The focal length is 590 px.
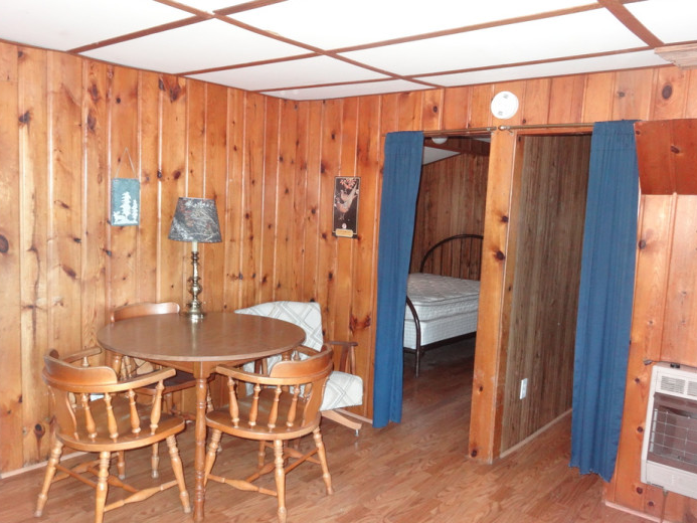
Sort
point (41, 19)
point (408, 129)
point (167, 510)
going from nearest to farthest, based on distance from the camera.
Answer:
point (41, 19) → point (167, 510) → point (408, 129)

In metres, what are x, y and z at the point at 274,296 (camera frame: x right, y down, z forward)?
(-0.55, 0.25, 4.27)

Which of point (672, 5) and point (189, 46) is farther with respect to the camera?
point (189, 46)

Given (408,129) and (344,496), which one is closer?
(344,496)

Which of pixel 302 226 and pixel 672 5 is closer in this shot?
pixel 672 5

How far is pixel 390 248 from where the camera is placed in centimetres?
373

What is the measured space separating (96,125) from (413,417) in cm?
279

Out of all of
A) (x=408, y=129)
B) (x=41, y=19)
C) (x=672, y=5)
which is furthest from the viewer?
(x=408, y=129)

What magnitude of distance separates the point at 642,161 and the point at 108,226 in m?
2.76

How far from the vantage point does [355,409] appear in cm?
409

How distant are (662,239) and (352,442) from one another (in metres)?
2.09

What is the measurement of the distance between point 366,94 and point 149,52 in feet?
4.75

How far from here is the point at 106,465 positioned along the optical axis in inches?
96.6

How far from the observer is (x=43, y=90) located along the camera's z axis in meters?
2.91

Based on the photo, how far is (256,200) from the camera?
4050 millimetres

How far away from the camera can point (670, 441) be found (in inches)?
109

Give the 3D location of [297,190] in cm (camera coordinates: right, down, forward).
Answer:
(-37, -52, 424)

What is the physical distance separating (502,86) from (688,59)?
3.21 ft

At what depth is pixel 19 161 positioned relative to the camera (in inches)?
113

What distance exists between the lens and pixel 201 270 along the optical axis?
12.2 feet

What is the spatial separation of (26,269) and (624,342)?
3.01 m

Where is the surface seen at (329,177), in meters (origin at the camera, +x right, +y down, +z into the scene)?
(-0.13, -0.59, 4.08)

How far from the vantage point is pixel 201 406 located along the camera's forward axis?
274 centimetres
